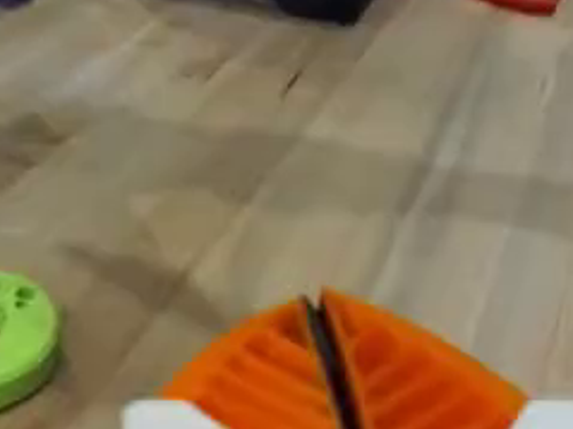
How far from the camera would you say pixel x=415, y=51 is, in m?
0.789 meters
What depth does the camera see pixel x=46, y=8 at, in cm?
78.5 centimeters
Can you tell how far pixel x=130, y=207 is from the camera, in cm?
53.0 centimeters
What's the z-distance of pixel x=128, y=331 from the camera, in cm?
43.2 centimeters
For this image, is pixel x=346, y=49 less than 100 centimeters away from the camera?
yes
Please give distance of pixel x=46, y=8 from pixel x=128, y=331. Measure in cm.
45.2 centimeters
